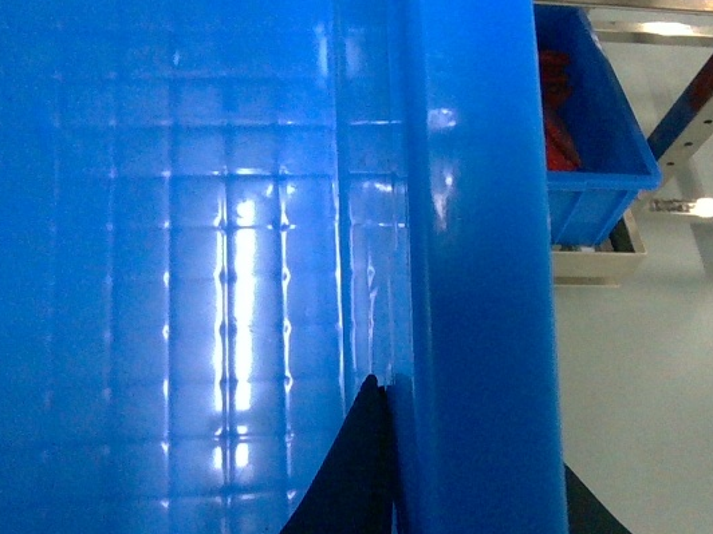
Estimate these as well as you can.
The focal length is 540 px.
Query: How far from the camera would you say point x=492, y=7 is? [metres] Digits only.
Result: 0.066
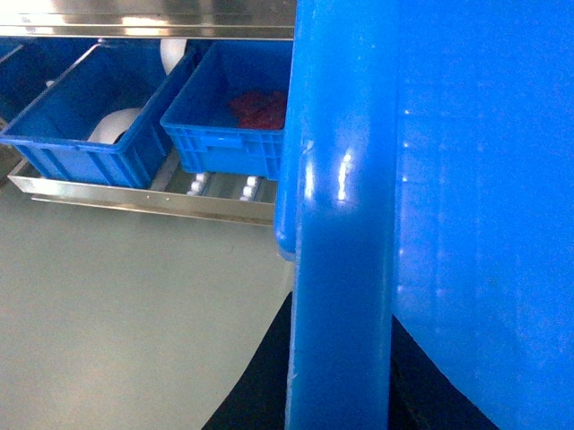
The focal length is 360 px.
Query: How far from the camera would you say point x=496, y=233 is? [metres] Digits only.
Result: 0.216
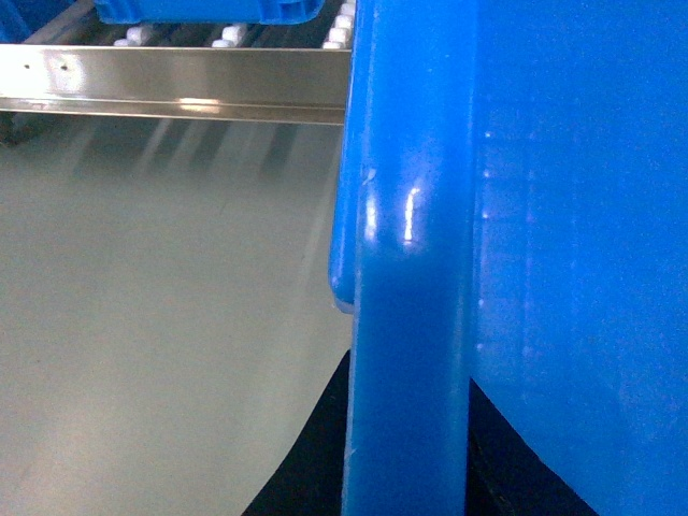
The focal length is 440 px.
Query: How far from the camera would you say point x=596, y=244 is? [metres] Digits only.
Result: 0.212
